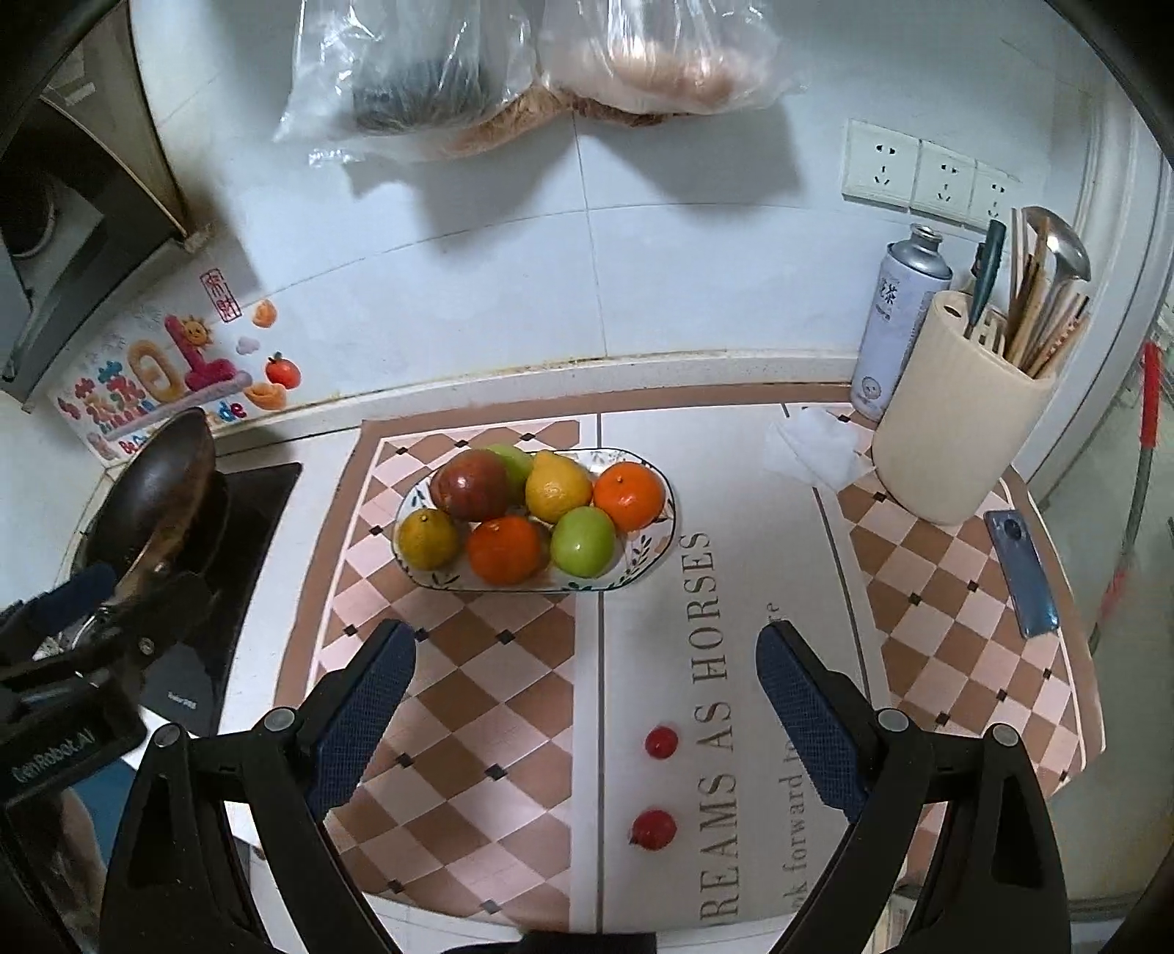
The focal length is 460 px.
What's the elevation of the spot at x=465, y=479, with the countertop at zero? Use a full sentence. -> The spot at x=465, y=479 is 9.9 cm above the countertop.
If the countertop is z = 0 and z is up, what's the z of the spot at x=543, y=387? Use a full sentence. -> Relative to the countertop, the height of the spot at x=543, y=387 is 1.8 cm.
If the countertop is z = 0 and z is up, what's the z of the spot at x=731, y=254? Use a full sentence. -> Measured up from the countertop, the spot at x=731, y=254 is at 17.7 cm.
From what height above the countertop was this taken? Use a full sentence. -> The lens's height over the countertop is 37.1 cm.
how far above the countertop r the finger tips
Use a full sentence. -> To bring its tips level with the countertop, the hand must descend 24.6 cm.
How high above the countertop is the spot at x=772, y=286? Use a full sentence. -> Relative to the countertop, the height of the spot at x=772, y=286 is 13.7 cm.
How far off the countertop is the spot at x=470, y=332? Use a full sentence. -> Measured up from the countertop, the spot at x=470, y=332 is at 10.7 cm.
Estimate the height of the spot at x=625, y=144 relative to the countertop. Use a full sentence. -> The spot at x=625, y=144 is 30.3 cm above the countertop.
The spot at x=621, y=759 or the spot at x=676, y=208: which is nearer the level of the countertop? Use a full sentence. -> Of the spot at x=621, y=759 and the spot at x=676, y=208, the spot at x=621, y=759 is lower.
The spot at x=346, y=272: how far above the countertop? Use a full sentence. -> Measured up from the countertop, the spot at x=346, y=272 is at 22.5 cm.
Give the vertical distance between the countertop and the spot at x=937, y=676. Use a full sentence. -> Relative to the countertop, the height of the spot at x=937, y=676 is 0.0 cm.
